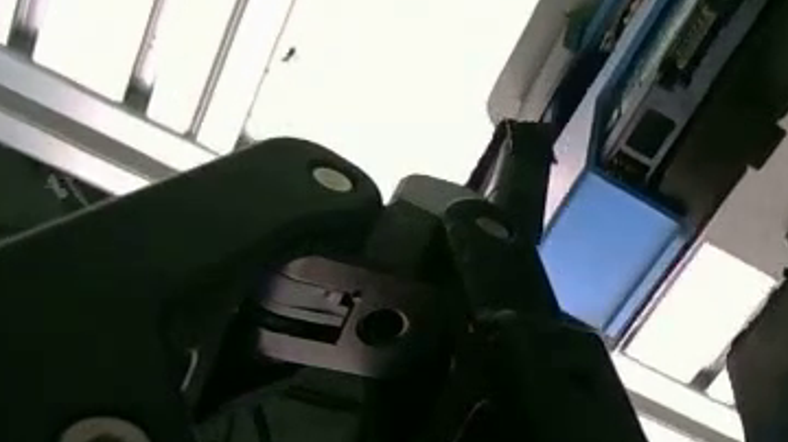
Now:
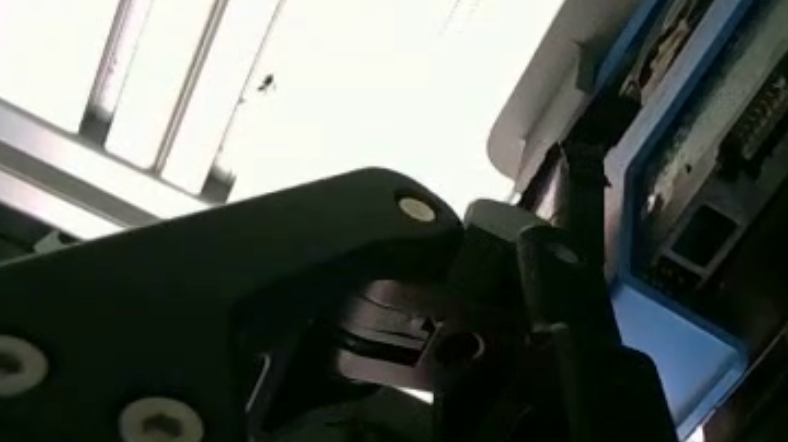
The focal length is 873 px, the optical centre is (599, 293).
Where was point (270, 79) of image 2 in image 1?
[293, 51]
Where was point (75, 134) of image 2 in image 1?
[120, 103]
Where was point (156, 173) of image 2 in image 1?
[192, 138]
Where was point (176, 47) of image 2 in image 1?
[209, 22]
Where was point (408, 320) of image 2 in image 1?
moved
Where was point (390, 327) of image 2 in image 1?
moved
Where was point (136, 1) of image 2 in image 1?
out of view
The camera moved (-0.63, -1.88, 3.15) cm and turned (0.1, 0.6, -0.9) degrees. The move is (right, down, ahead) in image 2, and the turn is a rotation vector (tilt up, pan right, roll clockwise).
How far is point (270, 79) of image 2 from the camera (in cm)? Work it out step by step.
In image 1: (293, 51)
Lens distortion: small
Corrected for the turn = (293, 51) rotated by (-0.1, -0.6, 0.9) degrees = (287, 47)
Parallax in y = 47 - 79 = -32 px
Pixels from centre = 47 - 293 = -246 px
Depth = (focal length * move down - pixels from centre * move ahead) / parallax = (873 * (-1.88) - (-246) * 3.15) / (-32) = (-1641.24 - (-774.9)) / (-32) = -866.34 / (-32) = 27.1 cm
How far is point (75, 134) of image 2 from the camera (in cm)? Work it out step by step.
In image 1: (120, 103)
Lens distortion: small
Corrected for the turn = (120, 103) rotated by (-0.1, -0.6, 0.9) degrees = (111, 96)
Parallax in y = 96 - 134 = -38 px
Pixels from centre = 96 - 293 = -197 px
Depth = (focal length * move down - pixels from centre * move ahead) / parallax = (873 * (-1.88) - (-197) * 3.15) / (-38) = (-1641.24 - (-620.55)) / (-38) = -1020.69 / (-38) = 26.9 cm
